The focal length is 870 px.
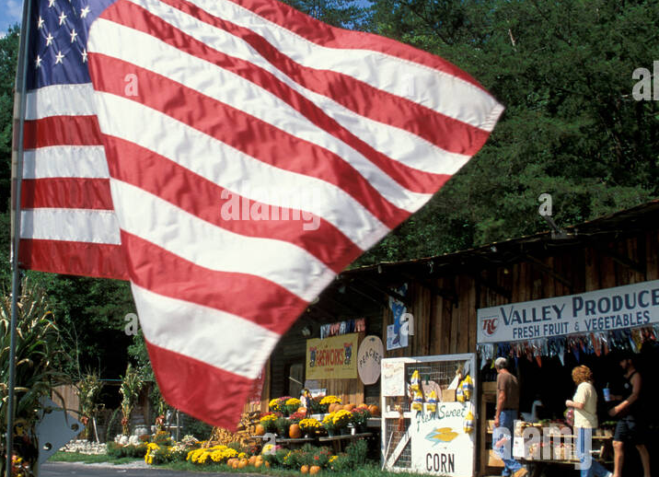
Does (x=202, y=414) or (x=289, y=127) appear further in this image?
(x=289, y=127)

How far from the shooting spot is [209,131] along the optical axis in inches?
177

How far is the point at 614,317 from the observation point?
14380mm

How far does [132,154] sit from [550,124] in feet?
66.5

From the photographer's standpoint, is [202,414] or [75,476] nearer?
[202,414]

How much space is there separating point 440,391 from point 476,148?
13.5m

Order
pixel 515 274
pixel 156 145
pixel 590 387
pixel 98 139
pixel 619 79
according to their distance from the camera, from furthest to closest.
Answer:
pixel 619 79, pixel 515 274, pixel 590 387, pixel 98 139, pixel 156 145

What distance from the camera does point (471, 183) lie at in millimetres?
24373

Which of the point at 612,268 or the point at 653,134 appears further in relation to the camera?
the point at 653,134

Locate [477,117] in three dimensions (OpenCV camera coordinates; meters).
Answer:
(0.77, -0.64, 4.65)

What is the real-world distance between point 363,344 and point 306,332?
3343 mm

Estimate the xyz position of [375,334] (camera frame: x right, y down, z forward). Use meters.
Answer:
(1.07, 2.28, 20.71)

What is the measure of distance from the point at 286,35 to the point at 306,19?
8.3 inches

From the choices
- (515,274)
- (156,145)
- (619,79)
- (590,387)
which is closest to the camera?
(156,145)

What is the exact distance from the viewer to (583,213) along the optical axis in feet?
77.5

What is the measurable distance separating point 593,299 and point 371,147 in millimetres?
11176

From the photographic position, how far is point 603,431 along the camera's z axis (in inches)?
597

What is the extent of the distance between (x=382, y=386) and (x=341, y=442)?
2147 millimetres

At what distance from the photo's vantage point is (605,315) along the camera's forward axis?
47.7 ft

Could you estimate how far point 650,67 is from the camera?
22413 millimetres

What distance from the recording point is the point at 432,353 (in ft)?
60.0

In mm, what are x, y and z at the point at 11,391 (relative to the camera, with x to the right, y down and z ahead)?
(-1440, 694, 3841)

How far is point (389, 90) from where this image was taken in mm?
4694
